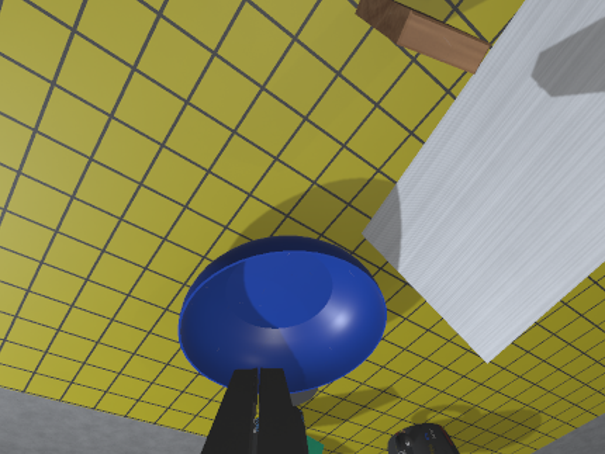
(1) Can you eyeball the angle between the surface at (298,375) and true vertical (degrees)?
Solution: 13
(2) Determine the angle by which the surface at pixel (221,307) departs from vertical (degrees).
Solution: 60
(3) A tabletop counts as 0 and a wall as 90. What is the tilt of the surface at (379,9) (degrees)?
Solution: 90
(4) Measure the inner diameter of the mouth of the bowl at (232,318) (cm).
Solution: 12.5
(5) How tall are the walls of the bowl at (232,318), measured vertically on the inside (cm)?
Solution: 3.8
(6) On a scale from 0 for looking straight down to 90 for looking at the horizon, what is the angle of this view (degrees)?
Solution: 35
